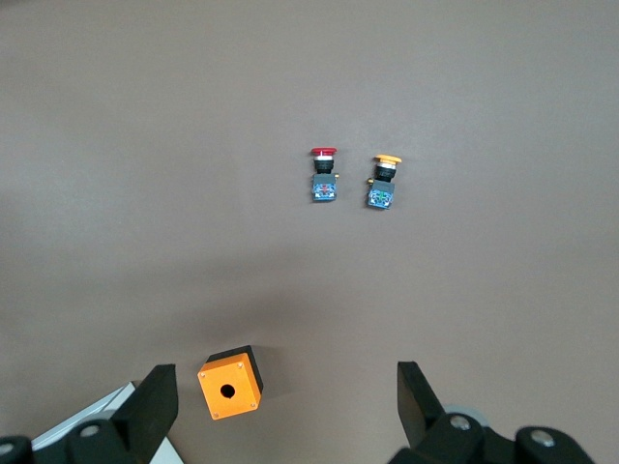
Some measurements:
[INFO] fingertip-to-orange box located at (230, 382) lateral offset: 4.1 inches left
[INFO] Up/down to aim the gripper at the orange box (camera frame): down
[INFO] fingers to the orange box forward along the tool axis: 14.3 inches
